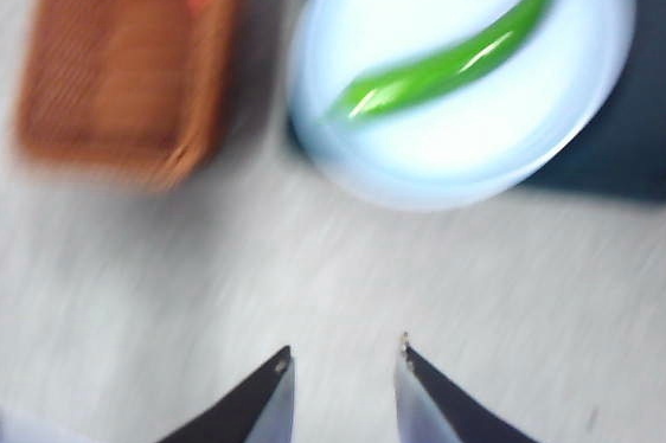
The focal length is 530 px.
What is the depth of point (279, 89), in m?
0.406
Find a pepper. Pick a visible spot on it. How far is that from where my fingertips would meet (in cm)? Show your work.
Where the fingertips would meet: pixel (350, 384), depth ≈ 12.3 cm
Pepper: pixel (388, 91), depth ≈ 36.4 cm
Forward = object depth - fingertip depth = 36.4 - 12.3 = 24.1 cm
Right of the fingertips ≈ 2.8 cm
Down from the fingertips ≈ -14.2 cm
Straight-line distance = √(forward² + right² + down²) = √(24.1² + 2.8² + (-14.2)²) = 28.1 cm
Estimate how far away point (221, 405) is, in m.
0.097
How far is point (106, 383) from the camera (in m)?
0.450
